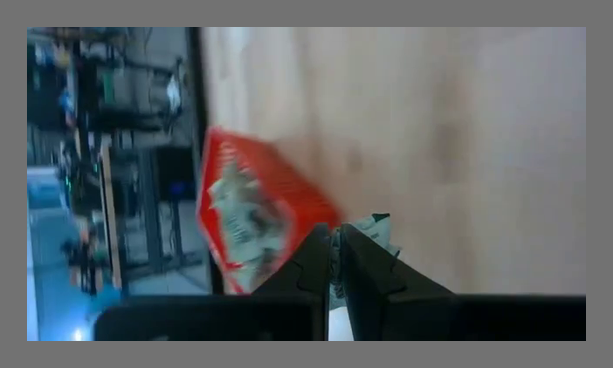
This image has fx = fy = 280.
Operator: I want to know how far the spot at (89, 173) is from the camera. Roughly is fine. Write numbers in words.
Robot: Nine feet
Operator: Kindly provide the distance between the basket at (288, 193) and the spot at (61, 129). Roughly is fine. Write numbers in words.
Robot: Ten feet
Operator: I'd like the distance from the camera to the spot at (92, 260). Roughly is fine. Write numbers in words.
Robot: Nine feet
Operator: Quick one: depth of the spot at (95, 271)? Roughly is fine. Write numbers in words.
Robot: Nine feet
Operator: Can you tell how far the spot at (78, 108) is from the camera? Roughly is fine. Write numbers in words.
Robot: Eight feet
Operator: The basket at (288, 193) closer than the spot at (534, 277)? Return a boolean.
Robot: False
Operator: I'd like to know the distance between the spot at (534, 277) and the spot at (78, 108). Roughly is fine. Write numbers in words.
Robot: Eleven feet
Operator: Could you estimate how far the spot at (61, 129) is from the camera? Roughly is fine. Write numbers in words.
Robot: Eight feet
